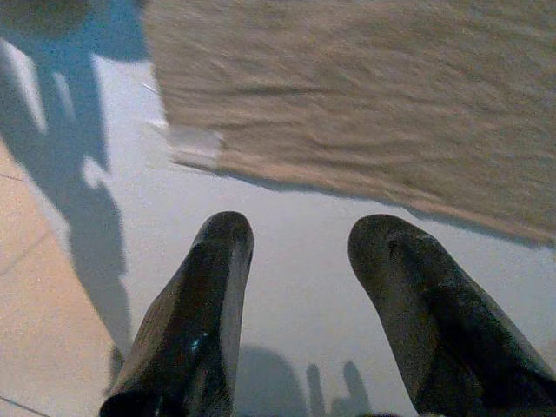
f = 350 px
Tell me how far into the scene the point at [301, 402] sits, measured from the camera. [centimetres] Close to 52.6 cm.
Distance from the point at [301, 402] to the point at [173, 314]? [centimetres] Approximately 54.2 cm.
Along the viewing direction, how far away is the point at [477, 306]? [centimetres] 6.3 cm or so.
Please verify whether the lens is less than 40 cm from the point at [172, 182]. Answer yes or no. Yes
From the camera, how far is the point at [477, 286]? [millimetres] Approximately 68 mm.
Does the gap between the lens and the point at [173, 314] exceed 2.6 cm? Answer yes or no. Yes
